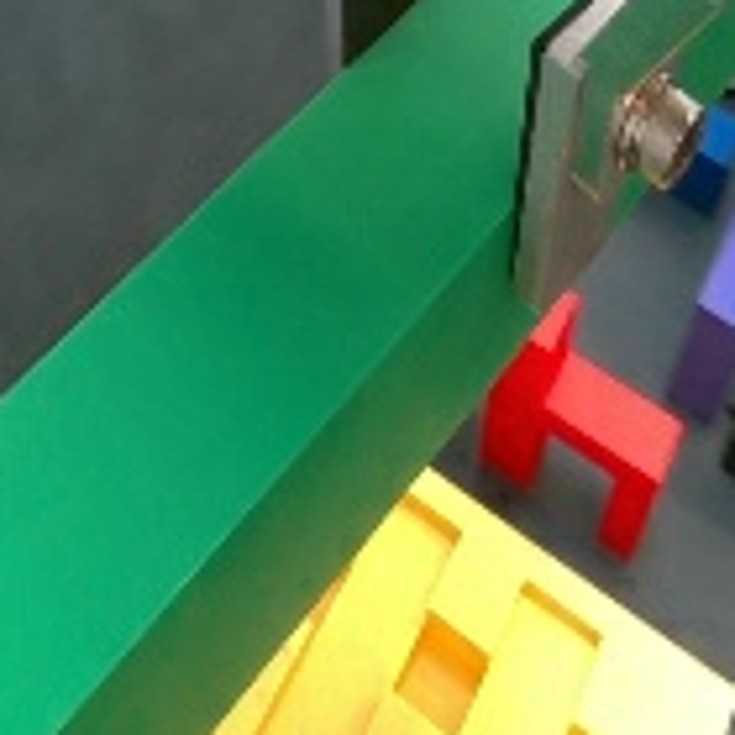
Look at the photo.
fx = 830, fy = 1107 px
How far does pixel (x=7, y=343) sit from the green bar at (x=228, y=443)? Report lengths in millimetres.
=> 334
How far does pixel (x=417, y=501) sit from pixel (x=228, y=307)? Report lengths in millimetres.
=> 274
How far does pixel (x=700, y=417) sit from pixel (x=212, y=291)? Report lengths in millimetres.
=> 402
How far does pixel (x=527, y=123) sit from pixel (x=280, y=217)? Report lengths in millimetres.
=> 44
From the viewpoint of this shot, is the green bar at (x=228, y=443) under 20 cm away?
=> Yes
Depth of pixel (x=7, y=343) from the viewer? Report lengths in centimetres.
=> 42.1
